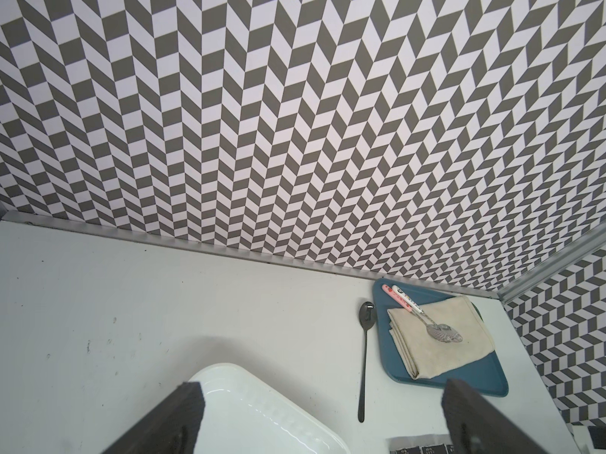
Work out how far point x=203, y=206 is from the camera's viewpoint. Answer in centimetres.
46.5
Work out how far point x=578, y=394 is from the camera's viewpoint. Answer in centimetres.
57.0
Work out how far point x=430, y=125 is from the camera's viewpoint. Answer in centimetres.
39.0
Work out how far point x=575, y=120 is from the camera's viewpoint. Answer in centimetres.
39.4
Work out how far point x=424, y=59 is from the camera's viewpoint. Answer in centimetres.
32.9
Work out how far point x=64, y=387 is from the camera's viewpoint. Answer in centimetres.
32.5
